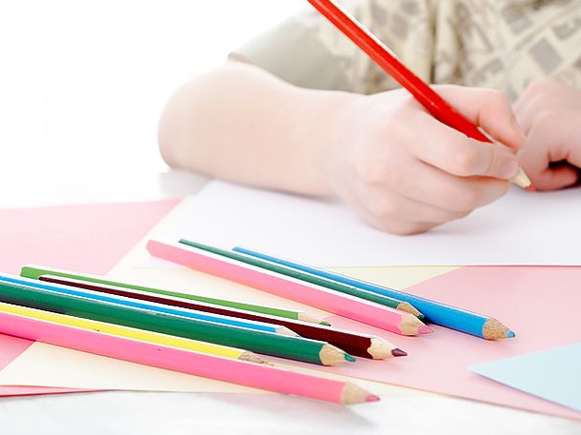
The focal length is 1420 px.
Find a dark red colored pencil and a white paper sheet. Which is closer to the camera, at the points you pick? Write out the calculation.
Dark red colored pencil: pixel (296, 326), depth ~ 58.5 cm
White paper sheet: pixel (466, 238), depth ~ 75.4 cm
Comparison: 58.5 < 75.4
Closer: dark red colored pencil
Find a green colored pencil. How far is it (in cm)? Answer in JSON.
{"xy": [167, 322], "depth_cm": 58.3}
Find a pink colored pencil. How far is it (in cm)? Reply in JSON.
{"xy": [175, 358], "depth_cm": 56.7}
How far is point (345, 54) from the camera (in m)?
1.004
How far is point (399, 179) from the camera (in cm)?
74.9
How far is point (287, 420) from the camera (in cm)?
53.6
